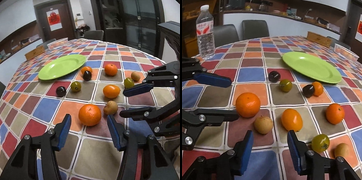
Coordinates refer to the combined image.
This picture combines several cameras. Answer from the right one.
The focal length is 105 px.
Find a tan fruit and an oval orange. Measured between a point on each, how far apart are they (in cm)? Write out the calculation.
Tan fruit: at (263, 124), depth ≈ 13.7 cm
Oval orange: at (291, 120), depth ≈ 14.3 cm
Gap across the image ≈ 4.0 cm
Depth gap = 14.3 - 13.7 = 0.6 cm
Straight-line distance = sqrt(gap across the image^2 + depth gap^2) = sqrt(4.0^2 + 0.6^2) = 4.0 cm
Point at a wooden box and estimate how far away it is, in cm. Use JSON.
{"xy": [319, 38], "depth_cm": 78.3}
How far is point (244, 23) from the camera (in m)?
0.838
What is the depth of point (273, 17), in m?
1.109
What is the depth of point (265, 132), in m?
0.142
